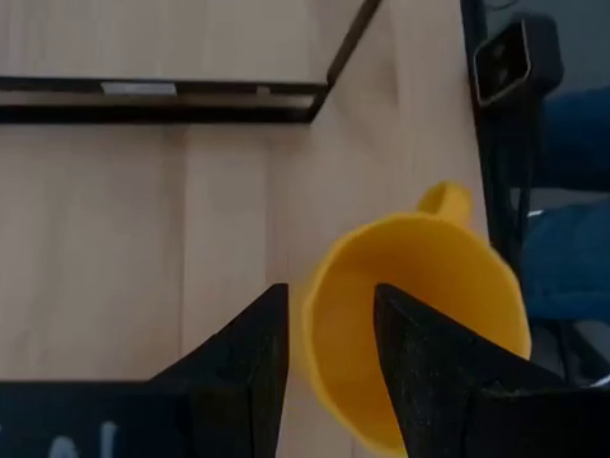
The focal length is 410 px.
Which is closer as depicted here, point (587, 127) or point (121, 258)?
point (121, 258)

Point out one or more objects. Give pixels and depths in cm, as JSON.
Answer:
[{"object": "orange mug", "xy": [469, 290], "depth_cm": 17.5}]

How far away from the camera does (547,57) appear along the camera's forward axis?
0.248 meters

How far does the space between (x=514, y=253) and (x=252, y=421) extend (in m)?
0.263

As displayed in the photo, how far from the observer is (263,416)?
0.072 metres

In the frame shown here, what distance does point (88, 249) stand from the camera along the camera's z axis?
0.220m

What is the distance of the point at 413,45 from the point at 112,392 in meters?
0.312

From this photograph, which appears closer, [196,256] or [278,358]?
[278,358]

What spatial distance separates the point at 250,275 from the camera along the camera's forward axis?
23.8 cm

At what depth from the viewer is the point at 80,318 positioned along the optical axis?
213 millimetres

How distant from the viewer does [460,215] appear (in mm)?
179

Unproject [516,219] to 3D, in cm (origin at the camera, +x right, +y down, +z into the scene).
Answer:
(14.4, -0.6, 28.1)

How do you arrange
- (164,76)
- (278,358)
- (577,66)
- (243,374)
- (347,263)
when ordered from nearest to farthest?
(243,374) → (278,358) → (347,263) → (164,76) → (577,66)

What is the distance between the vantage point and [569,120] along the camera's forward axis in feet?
2.142

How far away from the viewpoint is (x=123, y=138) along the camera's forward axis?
0.773 feet

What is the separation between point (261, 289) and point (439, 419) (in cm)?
17.5

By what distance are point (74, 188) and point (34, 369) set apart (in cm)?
9.6

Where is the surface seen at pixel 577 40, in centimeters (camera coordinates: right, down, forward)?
(92.8, -64.3, 140.8)
